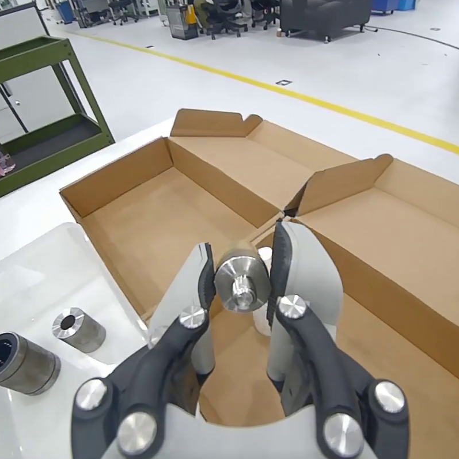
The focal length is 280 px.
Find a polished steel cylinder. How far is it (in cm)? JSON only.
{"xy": [238, 284], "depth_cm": 11.0}
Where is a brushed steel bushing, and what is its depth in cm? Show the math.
Pixel: (76, 330)
Opposite edges: (57, 317), (102, 343)
Span in pixels = sqrt((102 - 57)^2 + (343 - 317)^2) = 52 px
True span: about 5.9 cm
Depth = focal length * true span / span in pixels = 280 * 5.9 / 52 = 31.8 cm
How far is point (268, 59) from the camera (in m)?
2.714
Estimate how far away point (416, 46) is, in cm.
262.8
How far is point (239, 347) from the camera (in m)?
0.315
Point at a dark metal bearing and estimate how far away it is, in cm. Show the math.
Pixel: (16, 359)
Opposite edges: (9, 389), (27, 339)
Span in pixels = sqrt((27 - 9)^2 + (389 - 339)^2) = 53 px
True span: about 5.5 cm
Depth = focal length * true span / span in pixels = 280 * 5.5 / 53 = 29.1 cm
